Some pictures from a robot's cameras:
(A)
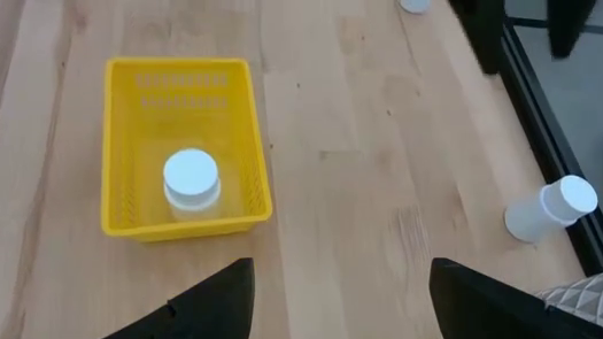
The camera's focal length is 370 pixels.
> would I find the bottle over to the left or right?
Right
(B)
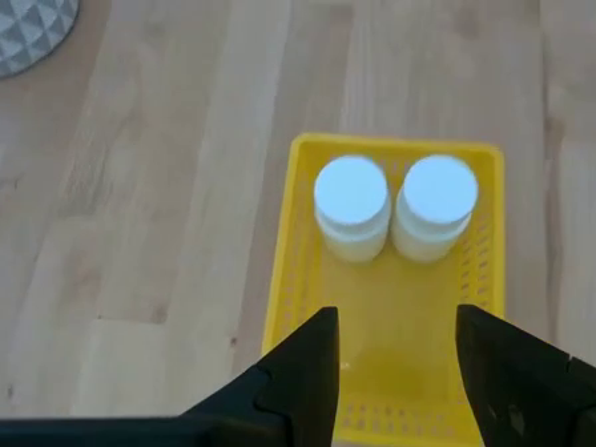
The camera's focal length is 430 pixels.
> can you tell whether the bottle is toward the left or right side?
Right
